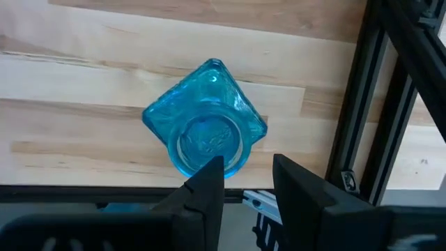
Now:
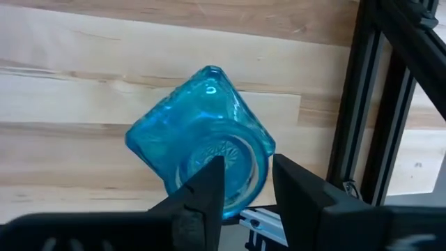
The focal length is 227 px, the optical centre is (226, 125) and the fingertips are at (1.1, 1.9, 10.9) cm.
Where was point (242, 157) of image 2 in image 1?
[232, 135]
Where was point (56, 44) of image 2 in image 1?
[91, 37]
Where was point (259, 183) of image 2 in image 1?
[243, 156]
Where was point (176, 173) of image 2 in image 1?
[177, 141]
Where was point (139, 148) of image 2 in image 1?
[152, 125]
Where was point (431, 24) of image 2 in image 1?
[431, 23]
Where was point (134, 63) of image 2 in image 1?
[154, 54]
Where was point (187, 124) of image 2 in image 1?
[191, 106]
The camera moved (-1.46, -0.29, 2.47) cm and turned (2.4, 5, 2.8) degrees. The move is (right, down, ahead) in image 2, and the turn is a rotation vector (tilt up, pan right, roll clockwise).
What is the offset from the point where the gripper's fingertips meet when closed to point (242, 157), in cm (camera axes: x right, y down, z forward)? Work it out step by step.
Same point in image 1: (232, 135)
Lens distortion: small
Without the rotation = (232, 135) rotated by (-2.4, -5, -2.8) degrees = (213, 145)
Disparity in x = 213 - 242 = -29 px
Pixels from centre = 213 - 226 = -13 px
Depth = (focal length × move right - pixels from centre × move ahead) / disparity = (227 × (-1.46) - (-13) × 2.47) / (-29) = (-331.42 - (-32.11)) / (-29) = -299.31 / (-29) = 10.3 cm
Right of the camera = (x - centre x) × depth / focal length = (242 - 226) × 10.3 / 227 = 0.7 cm
Down from the camera = (y - centre y) × depth / focal length = (157 - 125) × 10.3 / 227 = 1.5 cm
Offset = (right, down, depth) - fingertips = (0.7, 1.5, 10.3) - (1.1, 1.9, 10.9) = (-0.4, -0.4, -0.6) cm
Would closing now pinch that exact spot? yes
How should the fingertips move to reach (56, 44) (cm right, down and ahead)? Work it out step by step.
Same point in image 1: (91, 37)
Lens distortion: small
Without the rotation = (91, 37) rotated by (-2.4, -5, -2.8) degrees = (61, 50)
Disparity in y = 50 - 44 = 6 px, too small to triangulate
Depth by eye ≈ 17.8 cm
Right of the camera ≈ -13.6 cm
Down from the camera ≈ -6.5 cm
Offset = (right, down, depth) - fingertips = (-13.6, -6.5, 17.8) - (1.1, 1.9, 10.9) = (-14.7, -8.4, 6.9) cm
Would closing now pinch that exact spot? no
